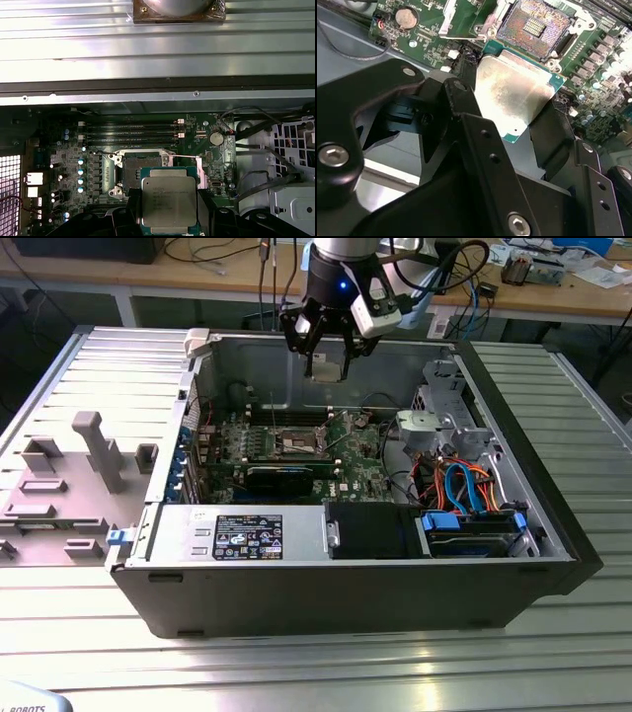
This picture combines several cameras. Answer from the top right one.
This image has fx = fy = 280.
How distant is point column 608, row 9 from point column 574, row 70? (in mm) 70 mm
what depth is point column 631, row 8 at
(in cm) 24.5 cm
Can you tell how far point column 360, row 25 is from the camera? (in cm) 29.6 cm
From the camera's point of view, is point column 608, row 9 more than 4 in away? yes
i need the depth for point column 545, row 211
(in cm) 8.4 cm
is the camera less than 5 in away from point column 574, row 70 no
